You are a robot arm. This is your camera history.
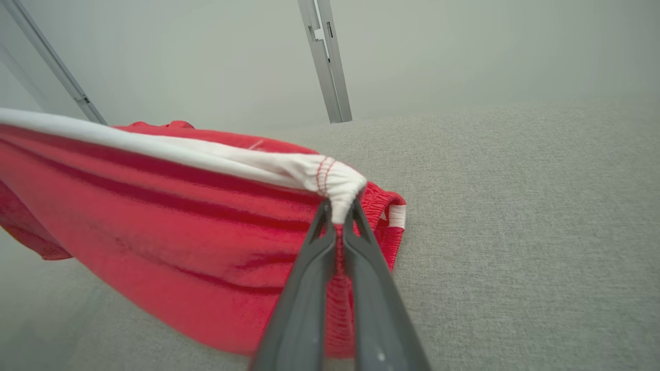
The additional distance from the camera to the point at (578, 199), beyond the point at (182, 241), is 2.5 inches.
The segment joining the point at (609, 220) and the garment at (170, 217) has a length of 11.8 inches.
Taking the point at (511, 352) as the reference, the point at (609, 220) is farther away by 1.6 inches.
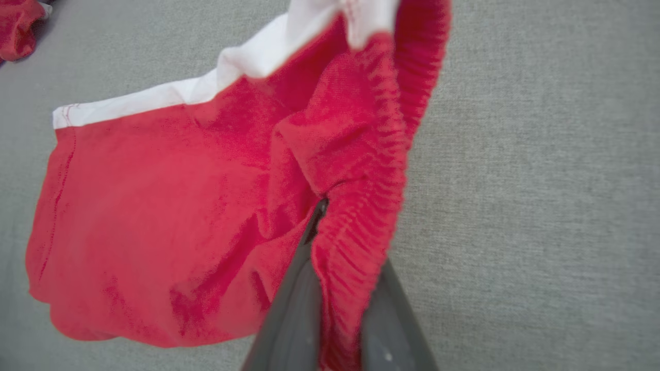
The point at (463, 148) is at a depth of 5.2 inches.
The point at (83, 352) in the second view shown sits 7.0 inches from the camera.
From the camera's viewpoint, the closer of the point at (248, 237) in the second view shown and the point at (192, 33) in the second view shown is the point at (248, 237) in the second view shown.
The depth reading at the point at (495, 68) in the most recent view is 5.5 inches.
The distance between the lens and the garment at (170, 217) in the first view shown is 5.5 inches.
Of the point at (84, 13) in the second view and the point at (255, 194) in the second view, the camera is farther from the point at (84, 13) in the second view.
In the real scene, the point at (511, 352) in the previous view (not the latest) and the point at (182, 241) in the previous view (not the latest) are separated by 7.6 inches, point to point.
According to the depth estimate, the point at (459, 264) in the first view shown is 7.2 inches from the camera.
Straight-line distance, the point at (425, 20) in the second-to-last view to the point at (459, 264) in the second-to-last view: 23.6 inches.
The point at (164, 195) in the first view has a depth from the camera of 5.5 inches.
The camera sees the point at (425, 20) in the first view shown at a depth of 22.6 inches.
